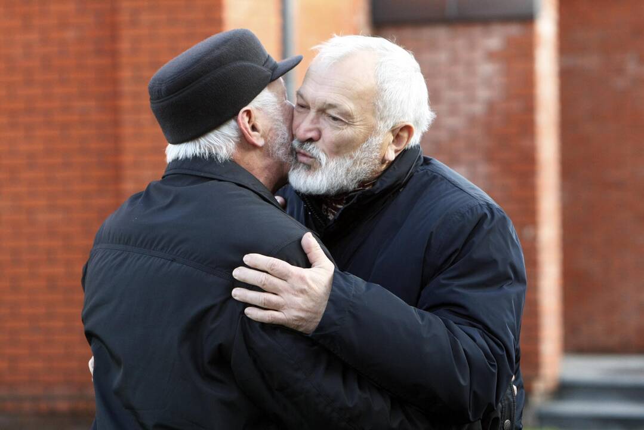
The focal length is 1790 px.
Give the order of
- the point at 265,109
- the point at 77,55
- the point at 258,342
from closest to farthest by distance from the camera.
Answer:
the point at 258,342 → the point at 265,109 → the point at 77,55

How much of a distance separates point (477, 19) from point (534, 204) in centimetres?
149

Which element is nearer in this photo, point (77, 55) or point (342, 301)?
point (342, 301)

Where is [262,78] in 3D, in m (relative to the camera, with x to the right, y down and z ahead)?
(-0.16, -0.36, 4.78)

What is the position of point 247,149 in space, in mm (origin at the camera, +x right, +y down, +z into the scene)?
(-197, -174, 4768)

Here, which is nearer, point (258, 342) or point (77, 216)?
point (258, 342)

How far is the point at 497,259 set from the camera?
4694mm

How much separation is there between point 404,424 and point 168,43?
21.3ft

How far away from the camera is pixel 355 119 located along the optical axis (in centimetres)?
523

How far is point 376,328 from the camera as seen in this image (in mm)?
4132

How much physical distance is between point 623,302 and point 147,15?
27.2 ft

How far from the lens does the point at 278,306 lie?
4.04 m

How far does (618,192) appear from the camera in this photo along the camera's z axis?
17528mm

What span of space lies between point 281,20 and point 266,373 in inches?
296

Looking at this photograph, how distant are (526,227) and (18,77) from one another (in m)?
4.22

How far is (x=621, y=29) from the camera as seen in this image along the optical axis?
17653mm

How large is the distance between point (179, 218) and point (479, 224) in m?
0.93

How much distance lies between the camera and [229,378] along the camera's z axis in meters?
4.12

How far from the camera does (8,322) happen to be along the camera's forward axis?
1147 cm

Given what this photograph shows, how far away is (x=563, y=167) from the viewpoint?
1781 cm

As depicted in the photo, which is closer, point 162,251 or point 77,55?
point 162,251

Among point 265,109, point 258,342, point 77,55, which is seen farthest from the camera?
point 77,55

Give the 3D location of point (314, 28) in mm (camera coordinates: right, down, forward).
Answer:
(-55, -1428, 13728)
